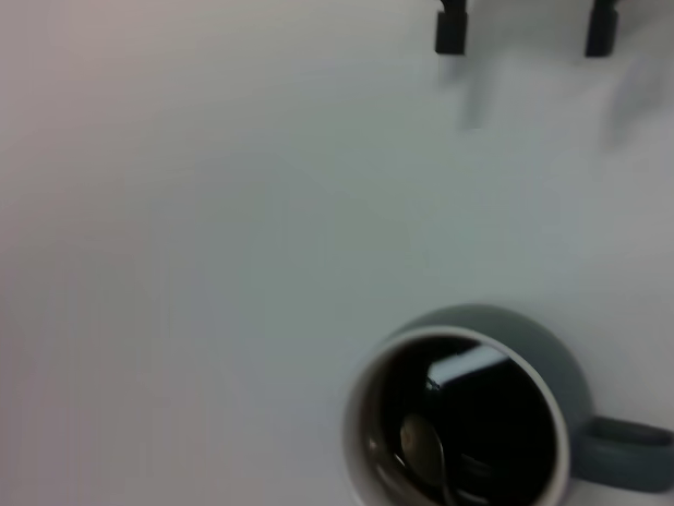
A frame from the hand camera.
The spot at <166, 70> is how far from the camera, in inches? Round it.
About 15 inches

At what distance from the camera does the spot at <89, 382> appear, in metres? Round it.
About 0.38 metres

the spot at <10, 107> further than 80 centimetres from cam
No

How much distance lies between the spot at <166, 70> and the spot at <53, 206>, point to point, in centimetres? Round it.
About 11 centimetres

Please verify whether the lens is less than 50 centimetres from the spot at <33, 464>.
Yes

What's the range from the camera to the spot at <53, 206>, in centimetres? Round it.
About 39 centimetres

